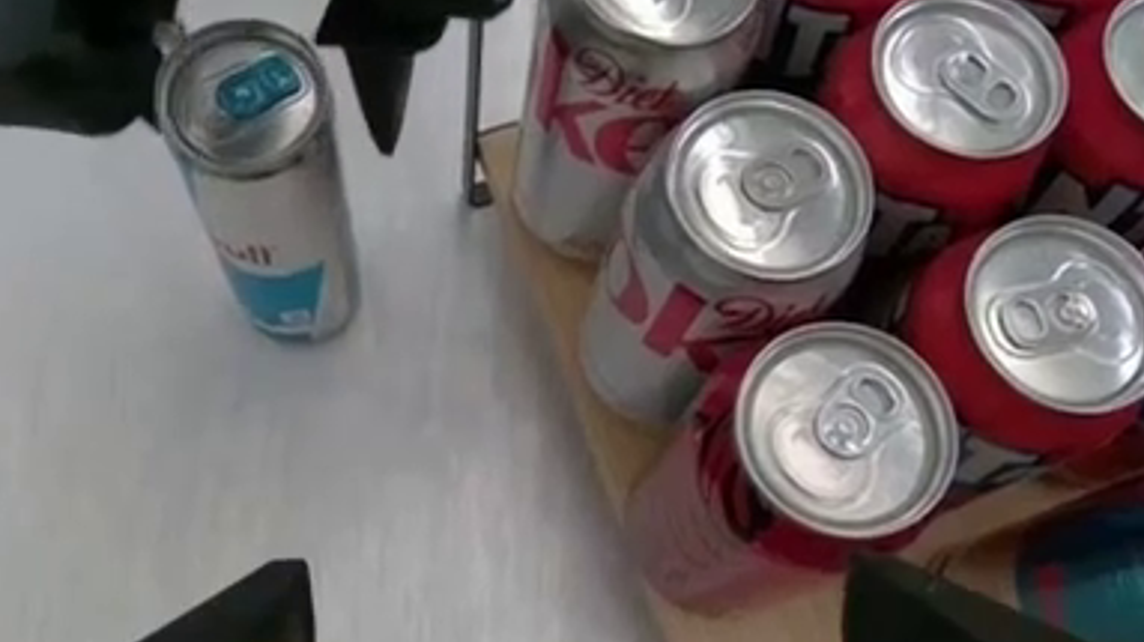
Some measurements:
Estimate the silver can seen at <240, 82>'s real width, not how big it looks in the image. 1.8 inches
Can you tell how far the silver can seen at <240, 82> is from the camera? 11.4 inches
